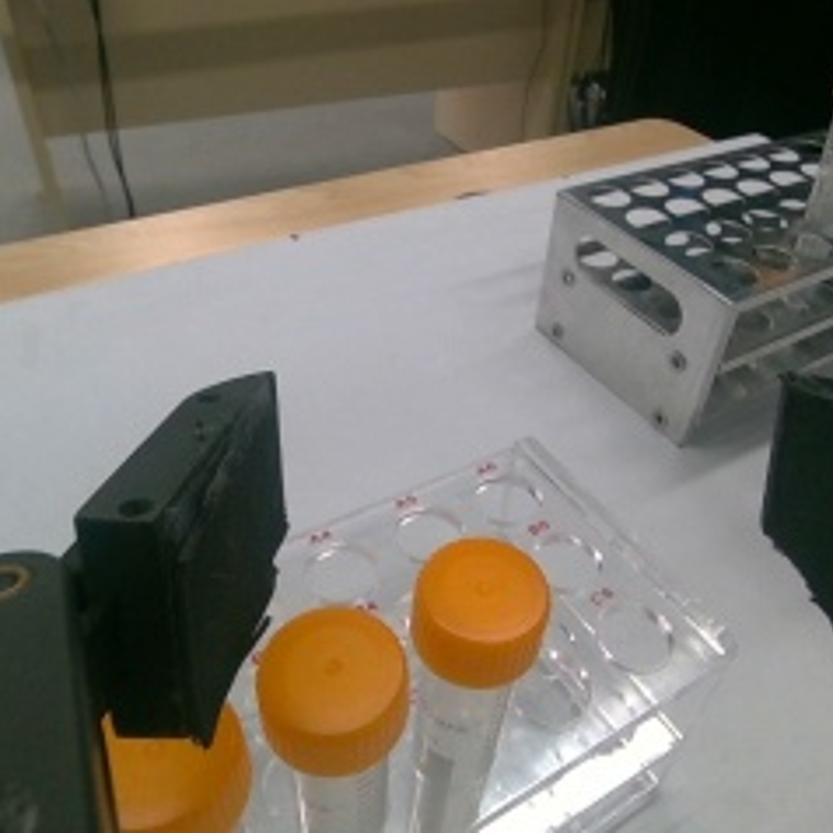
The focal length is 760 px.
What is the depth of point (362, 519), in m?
0.191
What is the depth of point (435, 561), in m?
0.117
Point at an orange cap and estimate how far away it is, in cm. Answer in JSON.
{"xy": [481, 596], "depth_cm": 11.3}
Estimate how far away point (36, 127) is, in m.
1.380
